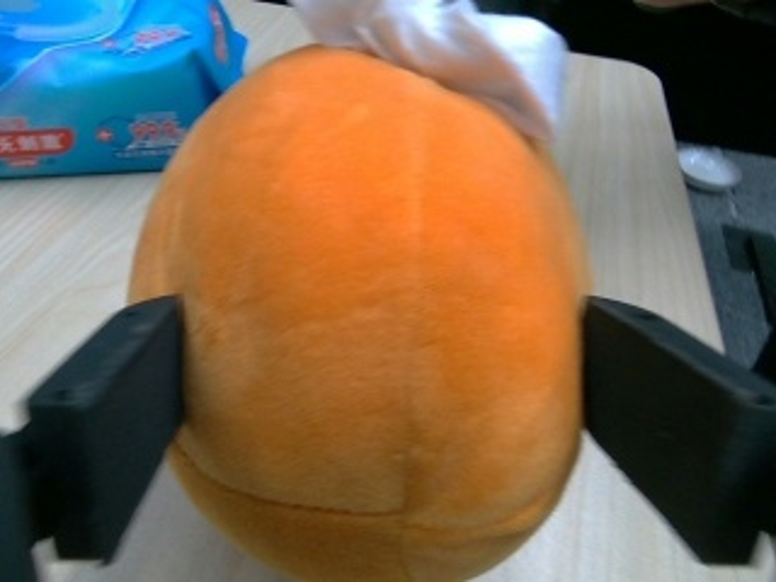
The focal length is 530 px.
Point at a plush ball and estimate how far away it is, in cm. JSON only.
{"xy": [362, 241], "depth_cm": 7.4}
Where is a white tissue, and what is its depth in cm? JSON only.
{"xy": [493, 56], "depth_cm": 8.7}
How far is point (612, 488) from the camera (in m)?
0.165
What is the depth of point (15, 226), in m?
0.238
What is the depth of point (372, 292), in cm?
7.4
